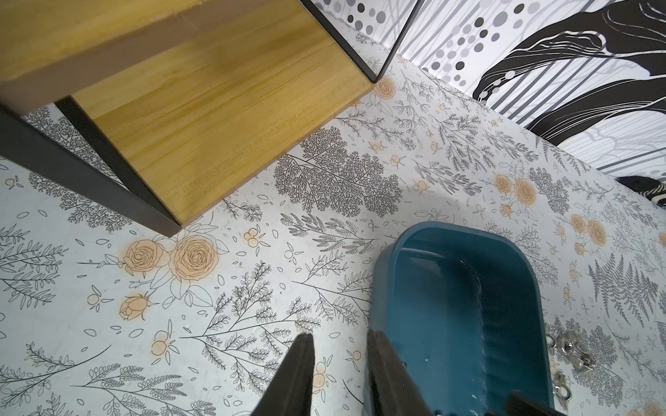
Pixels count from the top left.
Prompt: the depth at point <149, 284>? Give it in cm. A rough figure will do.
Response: 20cm

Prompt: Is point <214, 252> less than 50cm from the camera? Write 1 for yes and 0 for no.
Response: 1

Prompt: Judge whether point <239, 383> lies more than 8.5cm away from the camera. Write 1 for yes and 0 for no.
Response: 1

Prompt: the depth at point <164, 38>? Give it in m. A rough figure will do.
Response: 0.09m

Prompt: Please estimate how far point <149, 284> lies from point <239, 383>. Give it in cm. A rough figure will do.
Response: 11cm

